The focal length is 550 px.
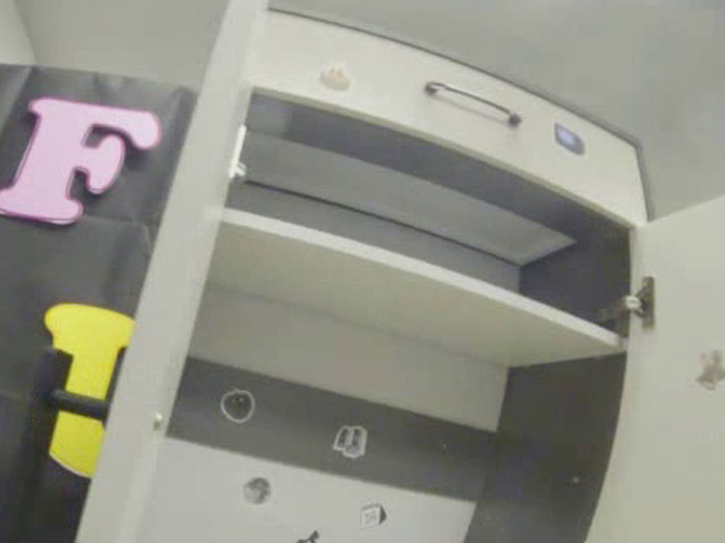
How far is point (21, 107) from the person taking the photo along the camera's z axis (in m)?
0.363

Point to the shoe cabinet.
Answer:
(398, 274)

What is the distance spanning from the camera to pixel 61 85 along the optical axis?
0.382 m

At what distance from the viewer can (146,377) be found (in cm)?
12.1

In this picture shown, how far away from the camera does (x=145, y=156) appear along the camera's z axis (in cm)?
37.5

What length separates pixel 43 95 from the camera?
372mm

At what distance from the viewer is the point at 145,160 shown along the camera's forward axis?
1.228 feet
